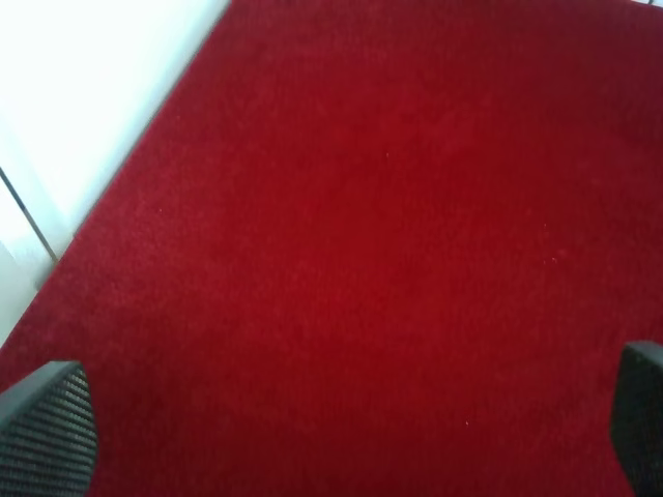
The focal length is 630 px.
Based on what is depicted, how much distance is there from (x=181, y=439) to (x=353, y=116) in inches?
10.56

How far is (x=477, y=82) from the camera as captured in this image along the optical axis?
51.3 centimetres

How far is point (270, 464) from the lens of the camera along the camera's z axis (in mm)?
345

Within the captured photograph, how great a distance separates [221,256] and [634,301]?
0.268 metres

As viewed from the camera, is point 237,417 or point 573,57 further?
point 573,57

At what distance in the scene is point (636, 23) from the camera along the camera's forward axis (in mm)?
562

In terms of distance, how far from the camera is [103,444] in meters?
0.345

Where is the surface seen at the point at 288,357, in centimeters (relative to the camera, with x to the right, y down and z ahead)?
(-2.8, 6.5, 37.9)

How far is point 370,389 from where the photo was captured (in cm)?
37.0

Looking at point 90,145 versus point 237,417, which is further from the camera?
point 90,145

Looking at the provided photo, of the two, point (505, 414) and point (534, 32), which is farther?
point (534, 32)

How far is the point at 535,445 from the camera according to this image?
0.357 m

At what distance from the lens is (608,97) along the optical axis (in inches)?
20.03

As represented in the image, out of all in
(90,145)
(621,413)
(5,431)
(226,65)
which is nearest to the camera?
(5,431)

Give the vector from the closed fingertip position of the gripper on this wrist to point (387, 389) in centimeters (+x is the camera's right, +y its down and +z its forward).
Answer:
(2.7, 5.4, 25.1)

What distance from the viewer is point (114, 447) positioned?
344 millimetres

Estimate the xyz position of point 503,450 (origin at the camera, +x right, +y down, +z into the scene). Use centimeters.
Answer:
(9.4, 11.2, 35.5)

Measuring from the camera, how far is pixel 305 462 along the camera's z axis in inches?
13.64

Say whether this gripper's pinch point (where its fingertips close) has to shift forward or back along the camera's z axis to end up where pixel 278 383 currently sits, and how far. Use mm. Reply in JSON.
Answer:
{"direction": "forward", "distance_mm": 250}

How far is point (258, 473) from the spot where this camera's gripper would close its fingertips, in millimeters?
244

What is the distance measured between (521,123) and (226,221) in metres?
0.239

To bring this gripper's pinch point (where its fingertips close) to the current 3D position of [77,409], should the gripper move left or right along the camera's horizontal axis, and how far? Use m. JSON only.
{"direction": "left", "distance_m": 0.049}

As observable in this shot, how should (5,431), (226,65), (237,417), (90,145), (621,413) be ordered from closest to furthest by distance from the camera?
(5,431), (621,413), (237,417), (90,145), (226,65)

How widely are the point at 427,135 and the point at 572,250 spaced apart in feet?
0.445

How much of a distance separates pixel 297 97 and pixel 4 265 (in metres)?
0.242

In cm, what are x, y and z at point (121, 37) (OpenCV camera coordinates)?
(-14.8, -14.7, 44.2)

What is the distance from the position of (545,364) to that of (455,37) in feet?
0.973
